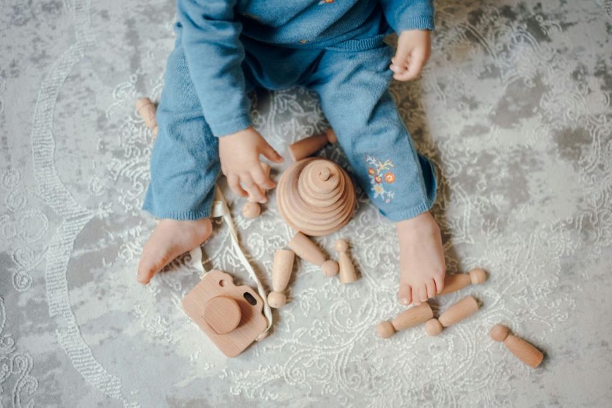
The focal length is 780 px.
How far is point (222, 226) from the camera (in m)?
0.95
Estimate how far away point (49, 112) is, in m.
0.98
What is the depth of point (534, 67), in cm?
99.3
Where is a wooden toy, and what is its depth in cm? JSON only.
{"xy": [226, 312], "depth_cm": 89.1}
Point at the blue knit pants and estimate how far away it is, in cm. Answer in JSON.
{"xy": [341, 106], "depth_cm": 90.7}
